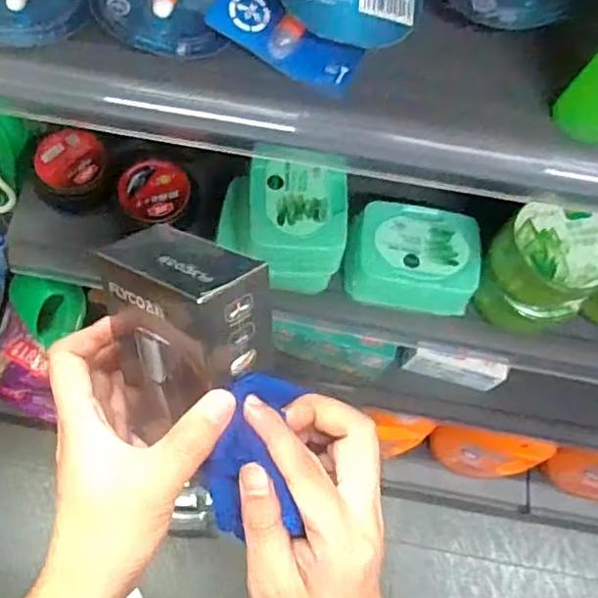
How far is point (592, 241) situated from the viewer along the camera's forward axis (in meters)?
0.606

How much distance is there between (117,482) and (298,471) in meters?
0.082

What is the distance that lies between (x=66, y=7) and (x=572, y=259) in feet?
1.548

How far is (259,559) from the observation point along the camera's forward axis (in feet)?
0.892

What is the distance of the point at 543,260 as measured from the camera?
1.919ft

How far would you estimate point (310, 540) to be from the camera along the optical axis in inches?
10.60

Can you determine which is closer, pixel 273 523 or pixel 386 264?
pixel 273 523

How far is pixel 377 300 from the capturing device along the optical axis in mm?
648

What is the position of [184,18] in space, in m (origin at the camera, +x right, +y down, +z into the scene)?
(-0.076, -0.179, 0.387)

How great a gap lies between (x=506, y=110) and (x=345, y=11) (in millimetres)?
125

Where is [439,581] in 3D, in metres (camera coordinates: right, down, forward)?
(0.287, 0.602, 1.314)

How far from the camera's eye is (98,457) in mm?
268

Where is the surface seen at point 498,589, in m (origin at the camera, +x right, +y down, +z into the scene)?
(0.412, 0.622, 1.340)

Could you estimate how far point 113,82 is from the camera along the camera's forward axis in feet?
1.336

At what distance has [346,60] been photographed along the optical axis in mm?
394

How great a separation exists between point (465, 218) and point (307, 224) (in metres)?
0.179

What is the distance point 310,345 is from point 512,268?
0.355m

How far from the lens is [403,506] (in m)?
1.336

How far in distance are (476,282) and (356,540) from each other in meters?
0.420
